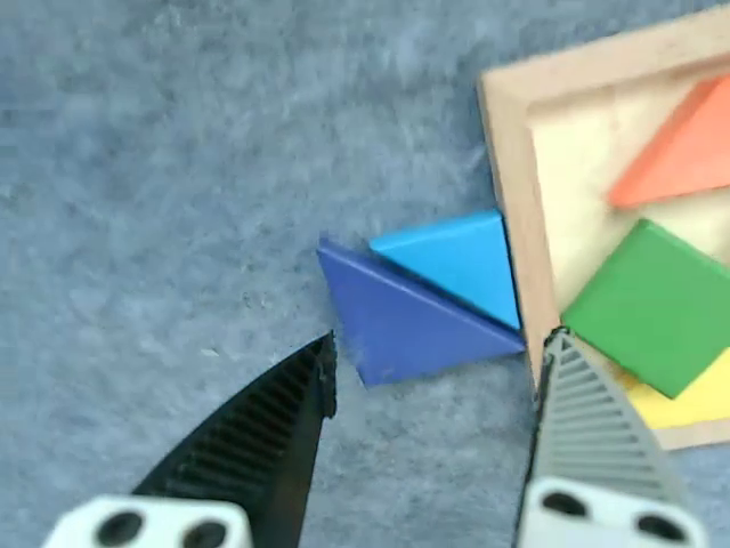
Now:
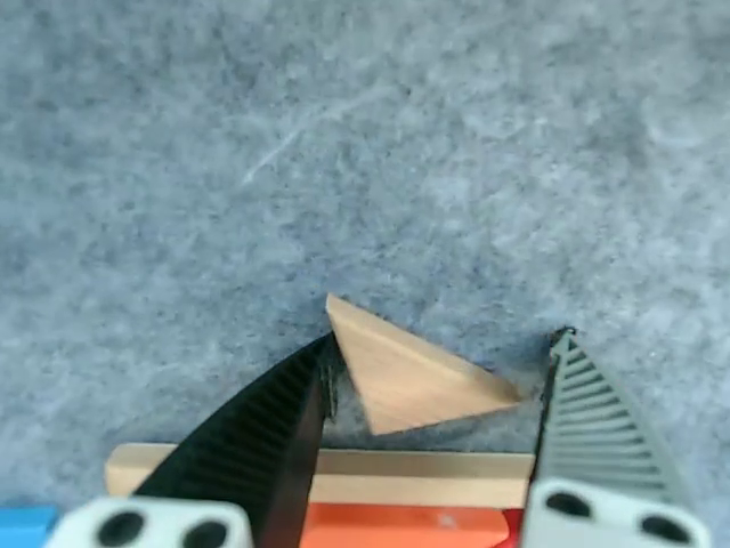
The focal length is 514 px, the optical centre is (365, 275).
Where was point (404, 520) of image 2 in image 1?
out of view
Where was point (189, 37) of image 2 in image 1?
out of view
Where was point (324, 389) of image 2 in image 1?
on the gripper
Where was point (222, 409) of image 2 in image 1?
on the gripper
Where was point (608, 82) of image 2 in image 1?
out of view
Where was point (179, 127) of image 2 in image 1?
out of view
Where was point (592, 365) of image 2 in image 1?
on the gripper
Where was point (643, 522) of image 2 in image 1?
on the gripper
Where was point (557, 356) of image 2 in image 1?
on the gripper
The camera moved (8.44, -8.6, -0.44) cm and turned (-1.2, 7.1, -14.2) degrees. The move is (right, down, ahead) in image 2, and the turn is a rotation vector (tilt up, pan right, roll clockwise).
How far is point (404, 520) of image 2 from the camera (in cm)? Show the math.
In image 1: out of view, so can't triangulate
Depth ≈ 12.6 cm
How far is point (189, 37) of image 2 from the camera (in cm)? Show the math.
In image 1: out of view, so can't triangulate
Depth ≈ 9.2 cm
